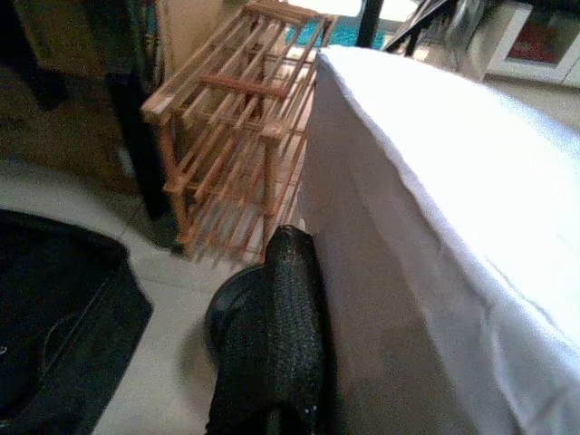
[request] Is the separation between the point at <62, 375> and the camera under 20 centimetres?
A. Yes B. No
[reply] B
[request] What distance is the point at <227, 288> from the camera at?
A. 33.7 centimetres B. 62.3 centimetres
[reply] B
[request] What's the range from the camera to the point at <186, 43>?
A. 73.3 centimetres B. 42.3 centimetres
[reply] A
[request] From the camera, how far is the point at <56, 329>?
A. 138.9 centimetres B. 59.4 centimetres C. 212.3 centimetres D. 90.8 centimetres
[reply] B
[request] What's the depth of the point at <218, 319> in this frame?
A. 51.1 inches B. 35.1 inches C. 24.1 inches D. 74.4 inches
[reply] C
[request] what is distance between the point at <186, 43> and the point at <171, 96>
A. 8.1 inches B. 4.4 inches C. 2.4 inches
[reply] A
